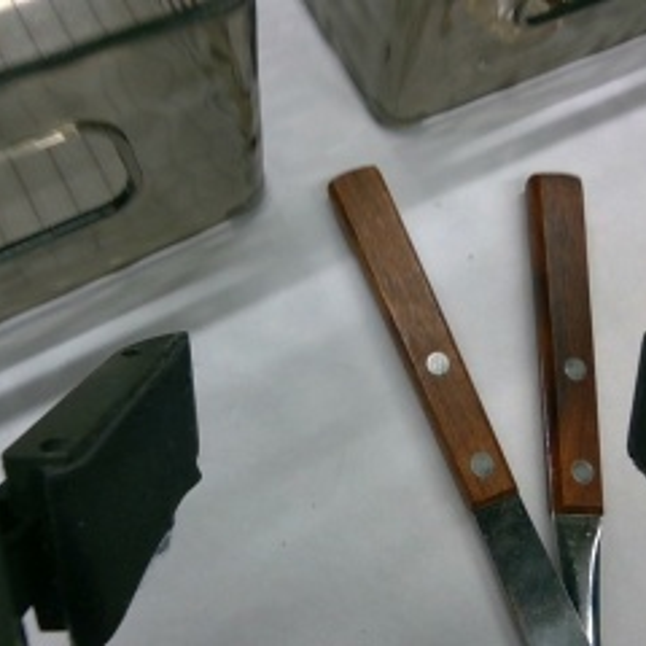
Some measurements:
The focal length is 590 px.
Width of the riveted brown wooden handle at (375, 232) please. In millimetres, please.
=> 13
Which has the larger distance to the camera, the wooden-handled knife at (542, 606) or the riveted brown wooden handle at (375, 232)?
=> riveted brown wooden handle
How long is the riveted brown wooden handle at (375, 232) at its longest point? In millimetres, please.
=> 95
